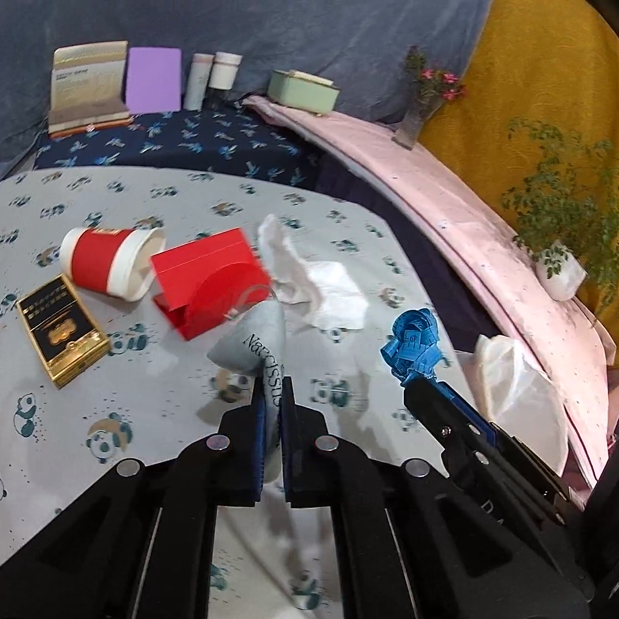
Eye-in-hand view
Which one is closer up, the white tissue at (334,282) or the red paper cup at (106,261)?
The red paper cup.
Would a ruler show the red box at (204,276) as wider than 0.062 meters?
Yes.
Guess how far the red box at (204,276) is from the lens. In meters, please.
0.221 meters.
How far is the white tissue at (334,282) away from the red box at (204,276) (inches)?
5.2 inches.
